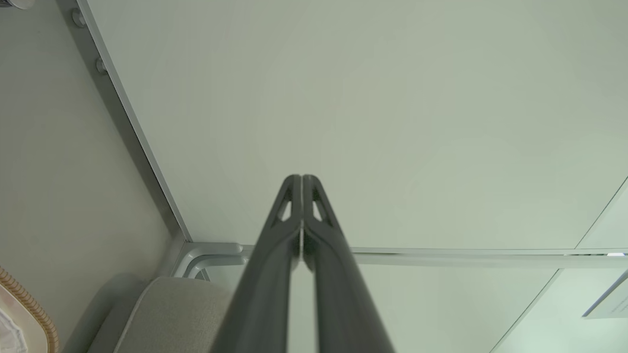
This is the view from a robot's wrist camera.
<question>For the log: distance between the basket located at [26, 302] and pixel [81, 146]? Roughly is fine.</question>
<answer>0.34 m</answer>
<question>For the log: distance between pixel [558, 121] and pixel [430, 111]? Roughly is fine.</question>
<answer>0.24 m</answer>
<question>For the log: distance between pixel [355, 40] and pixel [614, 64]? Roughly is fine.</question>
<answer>0.43 m</answer>
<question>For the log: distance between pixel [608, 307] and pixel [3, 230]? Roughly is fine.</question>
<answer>1.50 m</answer>
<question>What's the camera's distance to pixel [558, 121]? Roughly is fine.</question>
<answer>0.55 m</answer>
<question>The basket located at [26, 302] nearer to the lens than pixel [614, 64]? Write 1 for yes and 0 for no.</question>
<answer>1</answer>
